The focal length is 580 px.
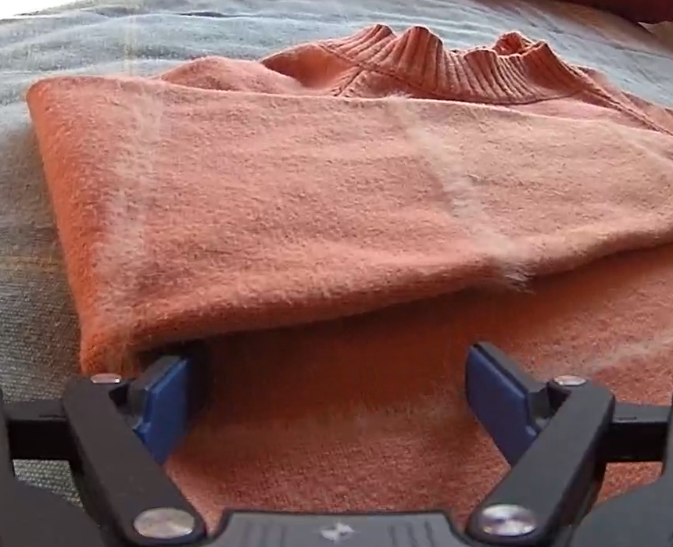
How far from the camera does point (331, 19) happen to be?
1.315 feet

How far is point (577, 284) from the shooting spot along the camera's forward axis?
0.203m

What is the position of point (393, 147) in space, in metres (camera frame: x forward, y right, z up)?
(0.234, 0.023, 0.052)

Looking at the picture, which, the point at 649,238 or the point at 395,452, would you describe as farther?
the point at 649,238

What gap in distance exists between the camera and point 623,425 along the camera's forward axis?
0.289ft

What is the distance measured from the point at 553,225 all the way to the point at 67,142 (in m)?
0.184

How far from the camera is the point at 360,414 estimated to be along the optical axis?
150 mm

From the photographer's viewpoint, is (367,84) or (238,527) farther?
(367,84)

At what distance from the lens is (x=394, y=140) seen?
0.240 m

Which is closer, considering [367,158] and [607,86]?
[367,158]

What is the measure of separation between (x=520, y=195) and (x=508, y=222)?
0.024 metres

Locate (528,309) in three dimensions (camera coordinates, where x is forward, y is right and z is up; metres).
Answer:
(0.189, 0.065, -0.013)

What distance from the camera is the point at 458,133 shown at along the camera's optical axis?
0.846ft

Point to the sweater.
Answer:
[381,187]

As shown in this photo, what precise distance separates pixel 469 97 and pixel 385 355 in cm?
20.2

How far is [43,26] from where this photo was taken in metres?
0.312

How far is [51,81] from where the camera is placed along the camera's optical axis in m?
0.215

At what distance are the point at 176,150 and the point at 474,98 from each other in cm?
18.6
